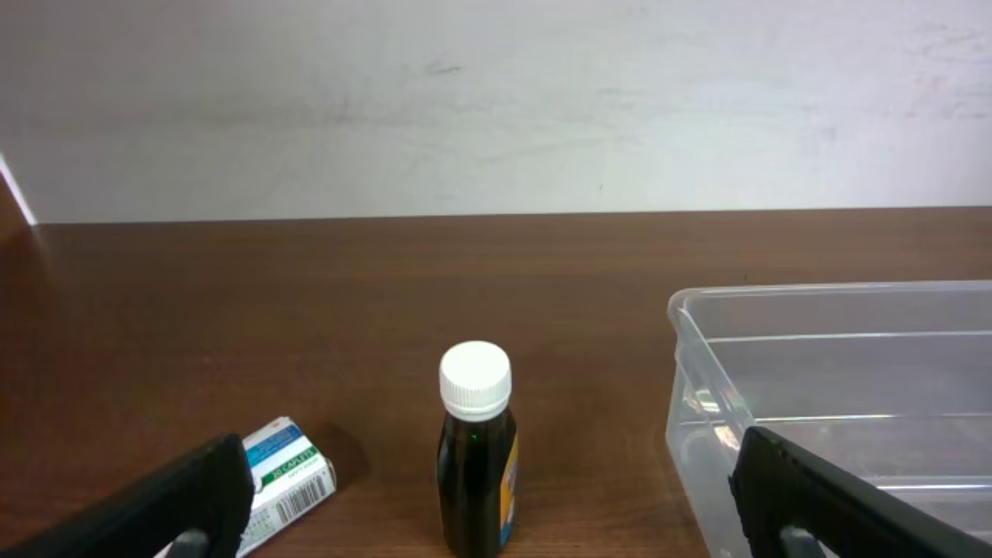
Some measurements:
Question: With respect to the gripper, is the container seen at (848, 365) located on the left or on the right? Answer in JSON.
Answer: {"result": "right"}

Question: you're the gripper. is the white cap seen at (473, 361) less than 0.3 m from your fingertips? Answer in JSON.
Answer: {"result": true}

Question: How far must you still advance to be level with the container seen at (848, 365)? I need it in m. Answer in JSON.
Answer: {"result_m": 0.185}

